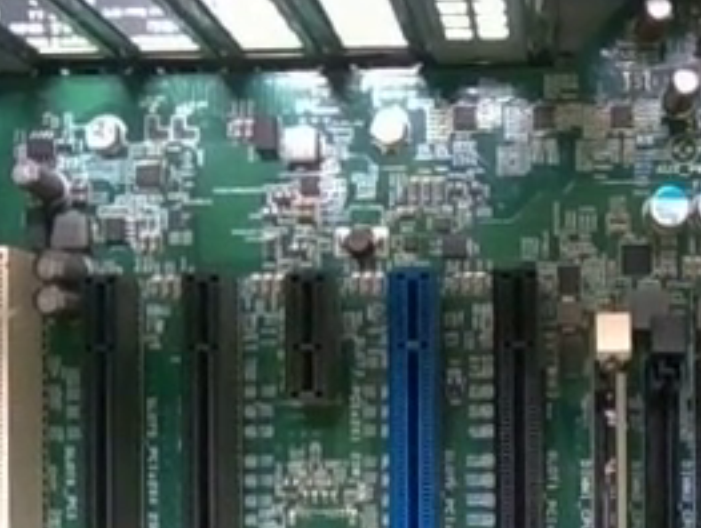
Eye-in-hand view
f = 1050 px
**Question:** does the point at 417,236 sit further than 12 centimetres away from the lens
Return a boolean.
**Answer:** true

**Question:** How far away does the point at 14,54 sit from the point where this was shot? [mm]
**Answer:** approximately 228 millimetres

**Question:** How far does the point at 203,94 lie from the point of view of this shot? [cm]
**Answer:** approximately 22.9 centimetres

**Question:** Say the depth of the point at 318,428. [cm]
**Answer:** approximately 21.5 centimetres

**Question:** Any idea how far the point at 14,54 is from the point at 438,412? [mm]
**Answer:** approximately 110 millimetres

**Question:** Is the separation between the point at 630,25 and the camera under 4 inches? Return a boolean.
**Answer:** false

